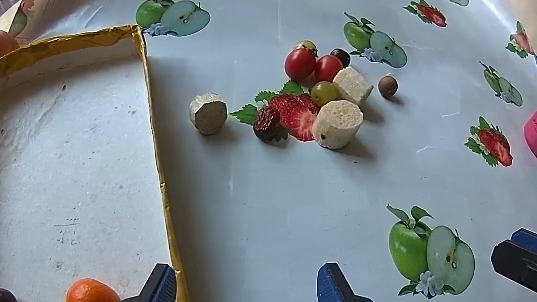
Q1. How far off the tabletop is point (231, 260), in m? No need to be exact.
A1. 0.00 m

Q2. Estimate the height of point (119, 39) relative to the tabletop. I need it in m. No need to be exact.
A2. 0.03 m

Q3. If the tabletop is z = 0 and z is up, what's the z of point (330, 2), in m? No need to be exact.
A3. 0.02 m

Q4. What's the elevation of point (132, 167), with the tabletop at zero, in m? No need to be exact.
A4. 0.00 m

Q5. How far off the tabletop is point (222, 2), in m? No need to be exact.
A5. 0.02 m

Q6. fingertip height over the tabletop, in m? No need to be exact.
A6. 0.07 m

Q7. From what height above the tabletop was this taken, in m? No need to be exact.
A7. 0.20 m

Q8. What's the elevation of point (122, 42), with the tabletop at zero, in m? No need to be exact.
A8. 0.02 m

